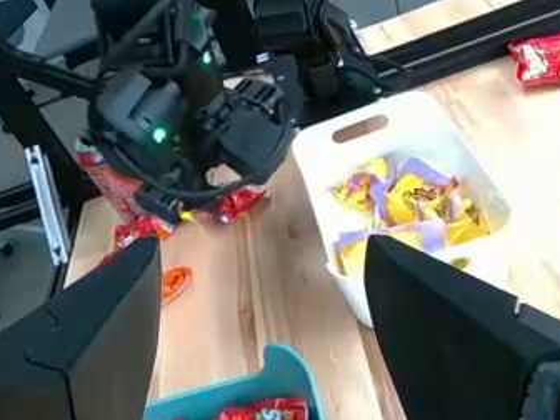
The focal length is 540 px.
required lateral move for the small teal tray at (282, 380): right
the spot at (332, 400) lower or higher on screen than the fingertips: lower
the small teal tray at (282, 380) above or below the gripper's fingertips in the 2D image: below
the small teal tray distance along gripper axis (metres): 0.21
